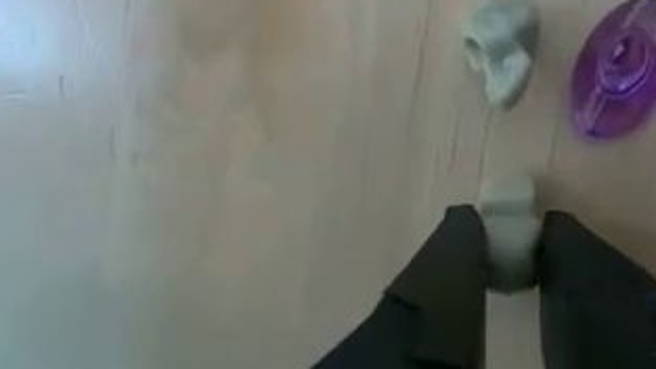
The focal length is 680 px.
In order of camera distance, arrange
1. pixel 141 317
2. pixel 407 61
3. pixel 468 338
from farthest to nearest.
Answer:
pixel 141 317 > pixel 407 61 > pixel 468 338

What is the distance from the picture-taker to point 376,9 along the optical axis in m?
0.120

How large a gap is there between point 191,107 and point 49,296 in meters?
0.049

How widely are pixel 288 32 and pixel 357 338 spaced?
0.244ft

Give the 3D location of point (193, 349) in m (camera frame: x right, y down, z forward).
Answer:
(-0.024, 0.031, 0.137)

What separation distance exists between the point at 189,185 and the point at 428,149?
1.89 inches

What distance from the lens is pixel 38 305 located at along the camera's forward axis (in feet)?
0.499

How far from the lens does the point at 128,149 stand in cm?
14.2

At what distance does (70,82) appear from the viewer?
14.8 cm

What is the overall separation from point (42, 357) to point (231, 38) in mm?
75

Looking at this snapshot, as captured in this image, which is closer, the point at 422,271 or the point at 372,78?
the point at 422,271

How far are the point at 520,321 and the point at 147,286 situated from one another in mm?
72

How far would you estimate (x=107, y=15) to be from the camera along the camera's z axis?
0.144 metres

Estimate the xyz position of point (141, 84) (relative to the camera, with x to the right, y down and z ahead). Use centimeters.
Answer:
(-3.6, -2.0, 14.1)

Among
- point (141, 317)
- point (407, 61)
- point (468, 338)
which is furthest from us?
point (141, 317)

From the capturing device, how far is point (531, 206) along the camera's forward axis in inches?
4.23

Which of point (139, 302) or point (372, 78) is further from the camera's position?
point (139, 302)

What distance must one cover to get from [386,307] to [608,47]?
0.197ft

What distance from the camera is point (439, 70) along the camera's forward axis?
116 millimetres

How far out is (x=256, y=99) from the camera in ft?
0.429

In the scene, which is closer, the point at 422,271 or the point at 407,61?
the point at 422,271

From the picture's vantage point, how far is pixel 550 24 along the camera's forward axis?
108mm

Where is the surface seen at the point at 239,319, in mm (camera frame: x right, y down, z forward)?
(-15, 25, 133)
